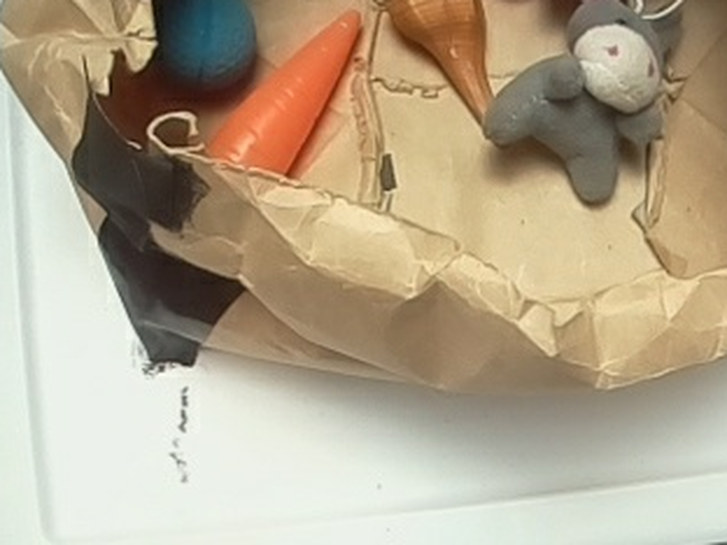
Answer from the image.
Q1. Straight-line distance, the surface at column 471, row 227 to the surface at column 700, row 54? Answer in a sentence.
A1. distance from the surface at column 471, row 227 to the surface at column 700, row 54 is roughly 0.111 m

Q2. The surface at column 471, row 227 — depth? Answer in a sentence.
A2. The surface at column 471, row 227 appears at a camera distance of 0.291 m.

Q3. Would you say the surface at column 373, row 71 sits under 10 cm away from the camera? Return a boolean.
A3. False

